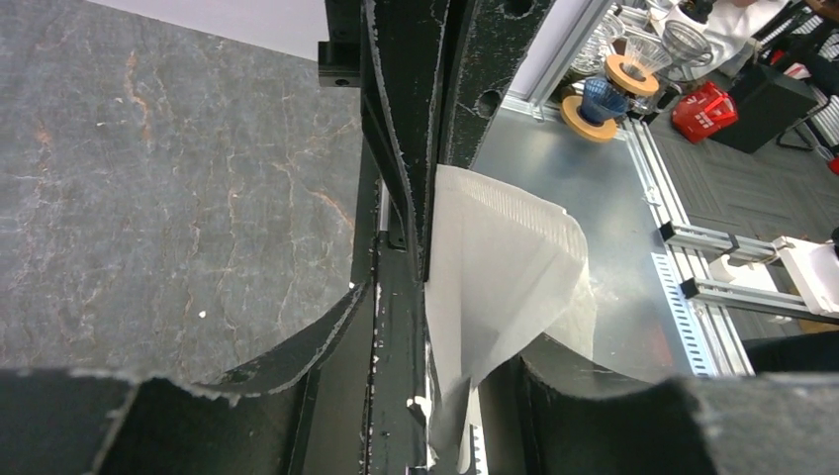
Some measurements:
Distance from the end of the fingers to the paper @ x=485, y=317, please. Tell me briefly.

The straight-line distance between the gripper tips and the paper @ x=485, y=317 is 46 millimetres.

